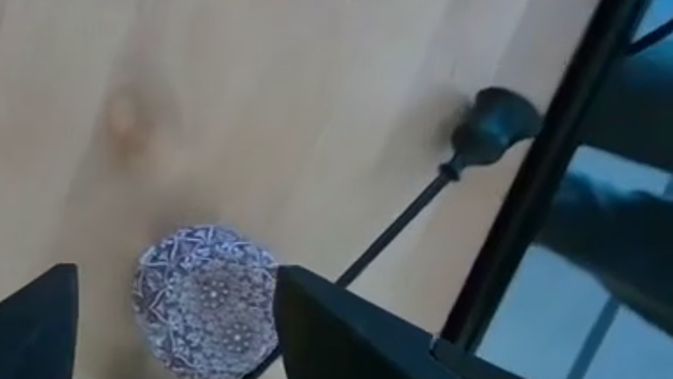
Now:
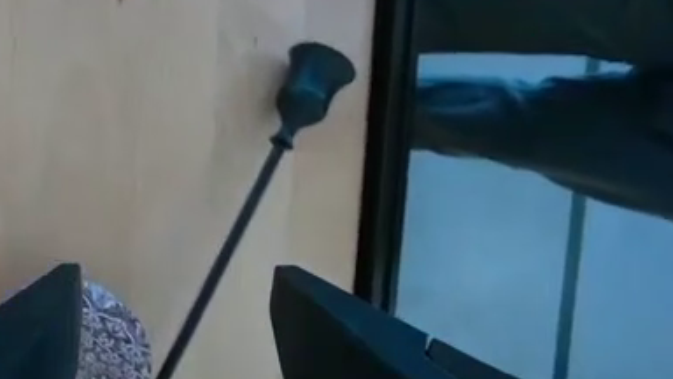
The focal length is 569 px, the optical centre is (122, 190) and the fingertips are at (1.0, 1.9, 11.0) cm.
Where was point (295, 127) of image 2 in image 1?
[466, 162]
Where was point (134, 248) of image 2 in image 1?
[283, 221]
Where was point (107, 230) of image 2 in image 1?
[268, 197]
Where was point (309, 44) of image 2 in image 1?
[500, 91]
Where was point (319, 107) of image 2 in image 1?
[496, 152]
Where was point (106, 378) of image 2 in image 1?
[247, 327]
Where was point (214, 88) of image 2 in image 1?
[401, 104]
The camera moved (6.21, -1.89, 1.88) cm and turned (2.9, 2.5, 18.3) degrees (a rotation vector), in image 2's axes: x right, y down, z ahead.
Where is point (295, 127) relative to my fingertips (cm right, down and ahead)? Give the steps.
Same point in image 1: (466, 162)
Lens distortion: small
With the camera's turn undone = (466, 162) rotated by (-2.9, -2.5, -18.3) degrees = (411, 91)
Disparity in x = 411 - 295 = 116 px
Pixels from centre = 411 - 122 = 289 px
Depth = (focal length * move right - pixels from centre * move ahead) / disparity = (569 * 6.21 - 289 * 1.88) / 116 = (3533.49 - 543.32) / 116 = 2990.17 / 116 = 25.8 cm
Right of the camera = (x - centre x) * depth / focal length = (295 - 122) * 25.8 / 569 = 7.8 cm
Down from the camera = (y - centre y) * depth / focal length = (127 - 190) * 25.8 / 569 = -2.9 cm
From the fingertips = (right, down, depth) - fingertips = (7.8, -2.9, 25.8) - (1.0, 1.9, 11.0) = (6.8, -4.8, 14.8) cm
Between the fingers? no
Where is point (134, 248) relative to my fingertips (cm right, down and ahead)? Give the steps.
Same point in image 1: (283, 221)
Lens distortion: small
With the camera's turn undone = (283, 221) rotated by (-2.9, -2.5, -18.3) degrees = (263, 201)
Disparity in x = 263 - 134 = 129 px
Pixels from centre = 263 - 122 = 141 px
Depth = (focal length * move right - pixels from centre * move ahead) / disparity = (569 * 6.21 - 141 * 1.88) / 129 = (3533.49 - 265.08) / 129 = 3268.41 / 129 = 25.3 cm
Right of the camera = (x - centre x) * depth / focal length = (134 - 122) * 25.3 / 569 = 0.5 cm
Down from the camera = (y - centre y) * depth / focal length = (248 - 190) * 25.3 / 569 = 2.6 cm
From the fingertips = (right, down, depth) - fingertips = (0.5, 2.6, 25.3) - (1.0, 1.9, 11.0) = (-0.5, 0.7, 14.3) cm
Between the fingers? no
